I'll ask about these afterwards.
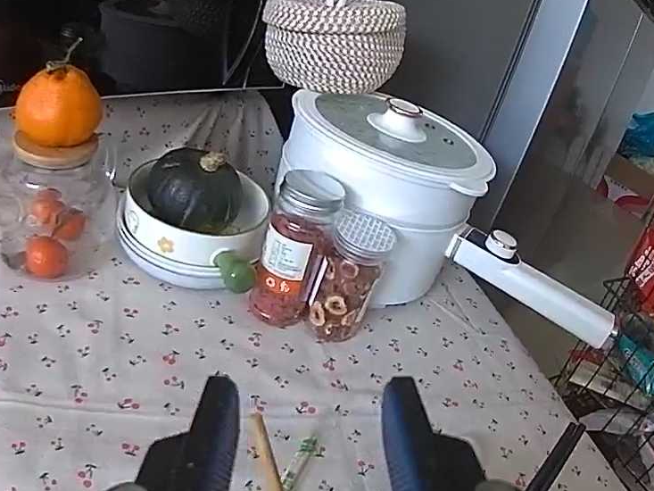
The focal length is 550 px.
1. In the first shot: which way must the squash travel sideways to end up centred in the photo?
right
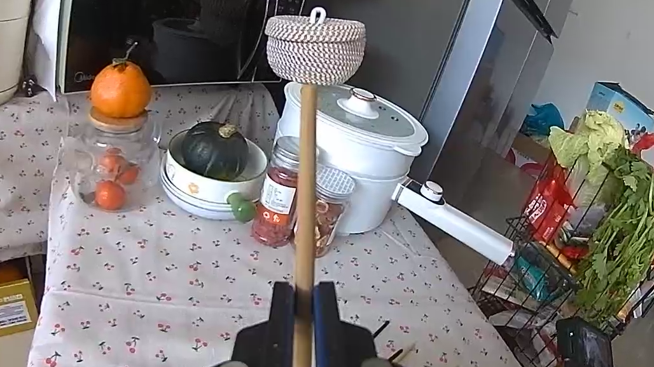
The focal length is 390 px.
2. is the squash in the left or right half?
left
